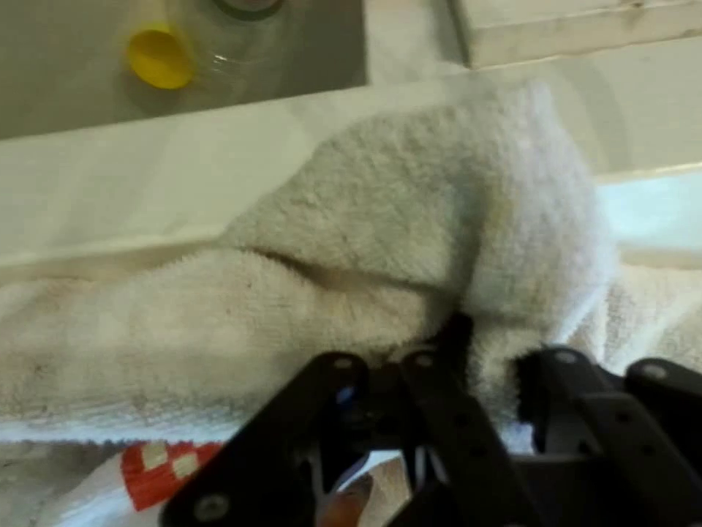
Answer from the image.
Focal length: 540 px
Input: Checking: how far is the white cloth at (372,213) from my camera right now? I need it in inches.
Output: 5.7 inches
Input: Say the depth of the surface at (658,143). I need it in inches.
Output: 5.6 inches
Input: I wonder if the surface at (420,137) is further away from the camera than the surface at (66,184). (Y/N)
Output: N
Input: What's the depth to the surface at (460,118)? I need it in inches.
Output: 5.4 inches
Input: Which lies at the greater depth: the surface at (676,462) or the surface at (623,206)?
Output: the surface at (623,206)
